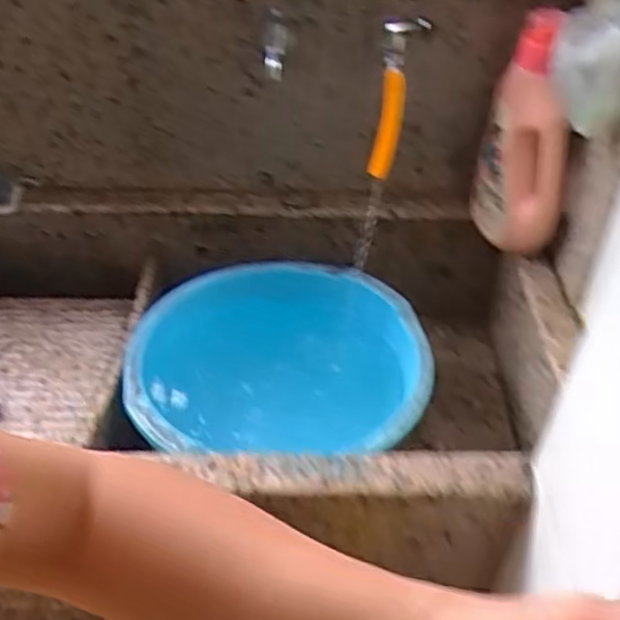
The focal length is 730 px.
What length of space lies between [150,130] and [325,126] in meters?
0.249

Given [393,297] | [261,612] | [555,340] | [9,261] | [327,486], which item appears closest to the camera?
[261,612]

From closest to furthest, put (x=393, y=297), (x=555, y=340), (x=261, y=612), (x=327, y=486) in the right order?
(x=261, y=612) < (x=327, y=486) < (x=555, y=340) < (x=393, y=297)

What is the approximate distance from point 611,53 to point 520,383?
460 mm

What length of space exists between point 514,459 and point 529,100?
41.2 cm

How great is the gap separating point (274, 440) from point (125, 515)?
52.5cm

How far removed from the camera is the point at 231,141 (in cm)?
103.3

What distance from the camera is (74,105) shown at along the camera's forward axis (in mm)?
1024

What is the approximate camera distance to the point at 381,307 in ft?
3.236

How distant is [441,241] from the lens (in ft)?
3.538

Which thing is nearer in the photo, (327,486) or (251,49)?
(327,486)

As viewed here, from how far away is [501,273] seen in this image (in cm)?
104.9

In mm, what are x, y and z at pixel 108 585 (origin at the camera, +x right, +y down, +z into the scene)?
(-97, 133, 354)

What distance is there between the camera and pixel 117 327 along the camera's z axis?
1013mm

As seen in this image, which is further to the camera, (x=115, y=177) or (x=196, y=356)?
(x=115, y=177)

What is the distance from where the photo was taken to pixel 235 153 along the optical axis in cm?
104.7

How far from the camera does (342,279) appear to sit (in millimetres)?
1015

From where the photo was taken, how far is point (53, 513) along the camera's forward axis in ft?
1.193

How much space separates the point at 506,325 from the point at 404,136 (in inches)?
12.31

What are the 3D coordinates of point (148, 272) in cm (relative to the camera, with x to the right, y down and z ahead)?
(-24.6, -5.7, 111.3)

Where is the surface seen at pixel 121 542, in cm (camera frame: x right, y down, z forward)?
(-9.1, 11.2, 35.3)

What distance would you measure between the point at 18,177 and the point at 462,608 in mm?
954
